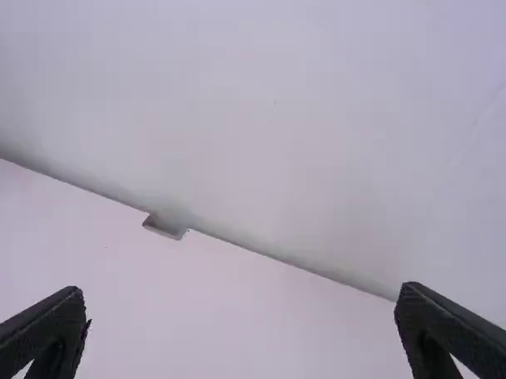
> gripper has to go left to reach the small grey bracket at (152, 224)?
yes
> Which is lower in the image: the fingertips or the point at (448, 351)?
the point at (448, 351)
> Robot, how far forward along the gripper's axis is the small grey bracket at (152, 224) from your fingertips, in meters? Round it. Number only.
0.36
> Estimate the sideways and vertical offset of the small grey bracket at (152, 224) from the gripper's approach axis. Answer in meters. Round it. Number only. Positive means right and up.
(-0.14, -0.21)
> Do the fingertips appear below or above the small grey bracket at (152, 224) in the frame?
below
